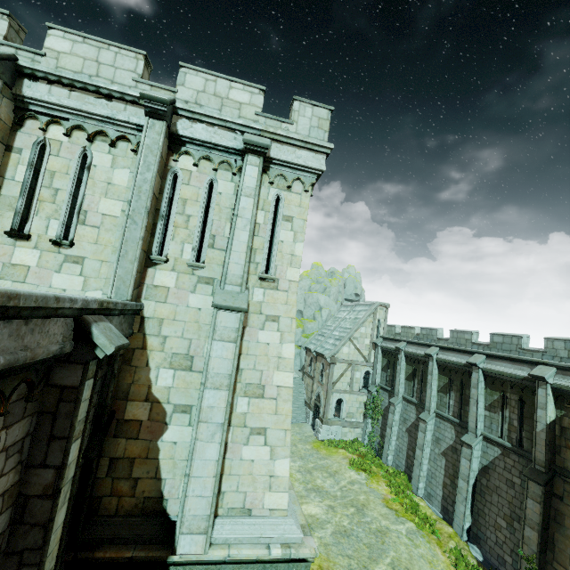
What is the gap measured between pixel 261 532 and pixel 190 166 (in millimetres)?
9422

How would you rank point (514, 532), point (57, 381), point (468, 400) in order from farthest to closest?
point (468, 400), point (514, 532), point (57, 381)

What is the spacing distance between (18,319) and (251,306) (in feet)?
17.1

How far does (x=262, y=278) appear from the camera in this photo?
26.0 ft

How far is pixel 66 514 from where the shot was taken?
4.47 meters

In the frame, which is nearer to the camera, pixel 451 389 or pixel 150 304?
pixel 150 304

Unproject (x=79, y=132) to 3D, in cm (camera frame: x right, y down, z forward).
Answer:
(-531, -395, 737)

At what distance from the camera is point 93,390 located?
4695mm

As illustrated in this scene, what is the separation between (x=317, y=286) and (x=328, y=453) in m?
26.0

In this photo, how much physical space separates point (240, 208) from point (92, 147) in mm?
4093

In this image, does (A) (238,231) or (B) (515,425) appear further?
(B) (515,425)

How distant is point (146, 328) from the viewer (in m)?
7.18

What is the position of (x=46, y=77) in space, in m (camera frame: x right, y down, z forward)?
(-5.87, -5.13, 7.03)

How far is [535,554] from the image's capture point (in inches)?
477

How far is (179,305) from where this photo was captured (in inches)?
293

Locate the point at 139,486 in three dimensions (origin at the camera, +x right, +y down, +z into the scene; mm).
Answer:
(-3367, 4664, 6590)

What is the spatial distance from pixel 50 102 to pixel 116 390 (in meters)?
7.26

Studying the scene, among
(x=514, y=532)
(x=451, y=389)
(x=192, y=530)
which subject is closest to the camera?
(x=192, y=530)

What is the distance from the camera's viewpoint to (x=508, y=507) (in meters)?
14.0

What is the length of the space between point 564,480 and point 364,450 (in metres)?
14.8

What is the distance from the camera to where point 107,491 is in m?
6.45

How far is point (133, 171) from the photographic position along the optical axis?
24.8 feet

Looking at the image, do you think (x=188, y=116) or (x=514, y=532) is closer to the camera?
(x=188, y=116)
